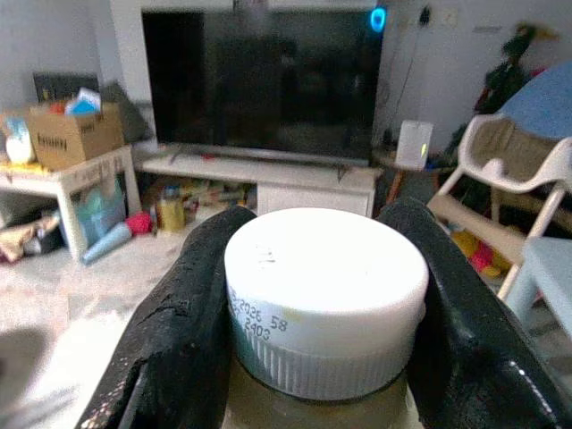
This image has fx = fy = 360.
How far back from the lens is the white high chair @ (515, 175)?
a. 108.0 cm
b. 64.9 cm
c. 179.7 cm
a
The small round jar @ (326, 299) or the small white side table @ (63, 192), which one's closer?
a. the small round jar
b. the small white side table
a
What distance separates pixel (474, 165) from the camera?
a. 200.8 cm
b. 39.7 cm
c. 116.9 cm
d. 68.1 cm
c
